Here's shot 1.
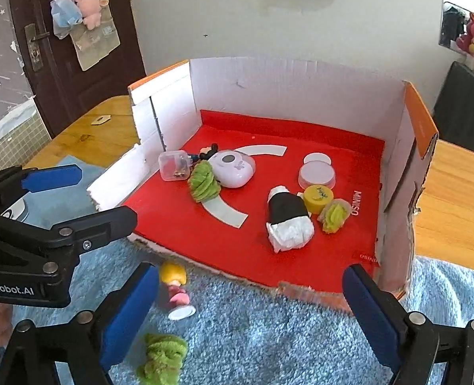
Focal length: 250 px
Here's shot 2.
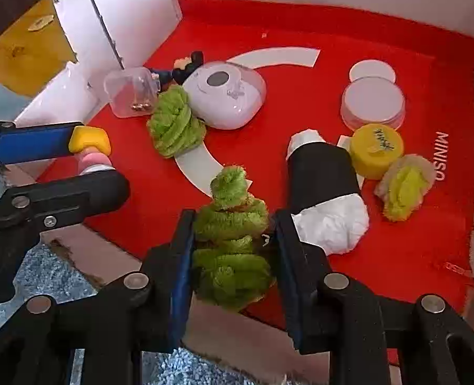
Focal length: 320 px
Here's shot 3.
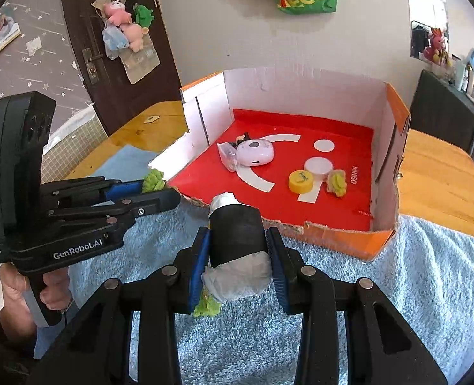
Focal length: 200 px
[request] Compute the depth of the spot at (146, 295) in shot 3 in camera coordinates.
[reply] 0.062 m.
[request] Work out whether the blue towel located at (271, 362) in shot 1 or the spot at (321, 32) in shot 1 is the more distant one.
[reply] The spot at (321, 32) in shot 1.
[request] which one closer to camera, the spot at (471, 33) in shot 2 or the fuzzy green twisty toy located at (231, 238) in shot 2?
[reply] The fuzzy green twisty toy located at (231, 238) in shot 2.
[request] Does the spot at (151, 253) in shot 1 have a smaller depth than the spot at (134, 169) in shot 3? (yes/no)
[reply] Yes.
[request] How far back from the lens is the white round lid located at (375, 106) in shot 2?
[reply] 0.169 m.
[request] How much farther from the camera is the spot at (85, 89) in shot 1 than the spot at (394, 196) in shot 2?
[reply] 0.982 m.
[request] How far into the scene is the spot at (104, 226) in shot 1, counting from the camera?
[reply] 0.117 m.
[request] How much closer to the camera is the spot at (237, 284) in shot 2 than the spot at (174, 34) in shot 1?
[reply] 1.142 m.
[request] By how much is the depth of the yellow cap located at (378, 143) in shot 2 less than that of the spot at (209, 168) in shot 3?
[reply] 0.126 m.
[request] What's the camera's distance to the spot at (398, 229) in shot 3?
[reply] 0.154 m.
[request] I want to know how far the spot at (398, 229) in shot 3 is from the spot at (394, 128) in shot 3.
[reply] 0.108 m.
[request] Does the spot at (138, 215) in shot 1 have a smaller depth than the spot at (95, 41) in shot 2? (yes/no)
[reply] No.
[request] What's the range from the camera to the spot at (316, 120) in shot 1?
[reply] 0.279 m.
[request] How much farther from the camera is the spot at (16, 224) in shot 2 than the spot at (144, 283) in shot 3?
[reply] 0.021 m.
